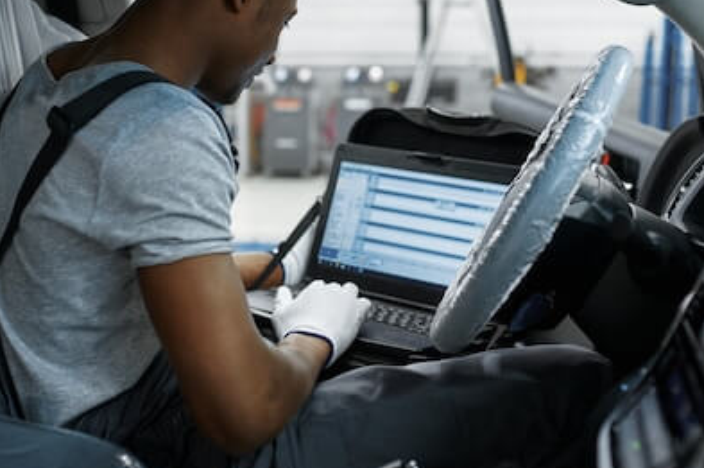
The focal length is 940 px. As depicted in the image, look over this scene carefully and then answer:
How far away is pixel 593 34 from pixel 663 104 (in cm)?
322

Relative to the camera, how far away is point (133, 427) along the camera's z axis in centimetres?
128

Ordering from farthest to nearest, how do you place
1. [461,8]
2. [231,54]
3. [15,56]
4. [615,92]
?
[461,8] → [15,56] → [231,54] → [615,92]

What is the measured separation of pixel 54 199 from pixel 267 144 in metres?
7.49

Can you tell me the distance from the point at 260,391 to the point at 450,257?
875mm

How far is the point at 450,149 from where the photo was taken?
210cm

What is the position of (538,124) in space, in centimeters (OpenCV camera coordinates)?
(64, -38, 329)

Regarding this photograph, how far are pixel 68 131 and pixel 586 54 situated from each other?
824 cm

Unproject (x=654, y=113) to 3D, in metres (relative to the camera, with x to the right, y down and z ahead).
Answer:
(1.90, -0.76, 6.04)

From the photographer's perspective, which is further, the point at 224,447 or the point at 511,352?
the point at 511,352

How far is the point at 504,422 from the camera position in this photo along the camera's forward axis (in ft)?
4.34

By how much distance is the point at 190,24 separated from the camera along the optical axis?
1259 millimetres

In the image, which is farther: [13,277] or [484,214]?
[484,214]

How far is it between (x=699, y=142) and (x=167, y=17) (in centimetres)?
105

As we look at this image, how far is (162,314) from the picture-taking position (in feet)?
3.57

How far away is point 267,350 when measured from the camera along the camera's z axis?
3.80 feet

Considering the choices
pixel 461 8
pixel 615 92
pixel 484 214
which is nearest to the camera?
pixel 615 92

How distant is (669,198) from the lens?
5.57ft

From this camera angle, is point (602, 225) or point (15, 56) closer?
point (602, 225)

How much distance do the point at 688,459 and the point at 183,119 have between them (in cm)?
68

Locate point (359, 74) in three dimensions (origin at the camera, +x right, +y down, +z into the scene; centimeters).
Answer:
(7, -153, 896)

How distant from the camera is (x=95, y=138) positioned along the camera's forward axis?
1127 millimetres

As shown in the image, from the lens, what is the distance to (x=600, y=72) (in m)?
1.11
